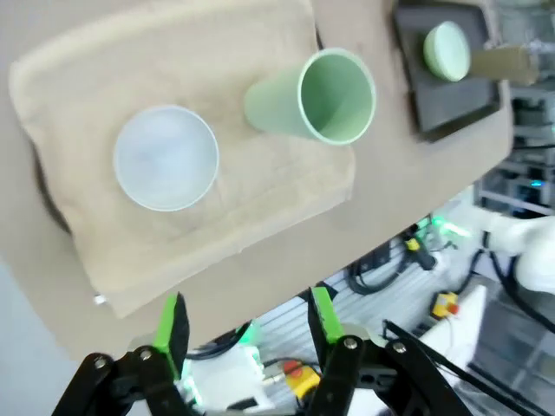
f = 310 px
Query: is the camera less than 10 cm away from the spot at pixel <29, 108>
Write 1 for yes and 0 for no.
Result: 0
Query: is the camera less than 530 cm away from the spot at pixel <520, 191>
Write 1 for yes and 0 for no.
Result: 1
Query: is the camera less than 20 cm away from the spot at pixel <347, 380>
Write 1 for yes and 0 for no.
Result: 1
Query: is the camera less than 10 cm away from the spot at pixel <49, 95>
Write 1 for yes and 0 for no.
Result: 0
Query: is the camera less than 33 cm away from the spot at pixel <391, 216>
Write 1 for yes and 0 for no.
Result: 0
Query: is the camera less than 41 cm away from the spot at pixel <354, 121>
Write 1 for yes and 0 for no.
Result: 1
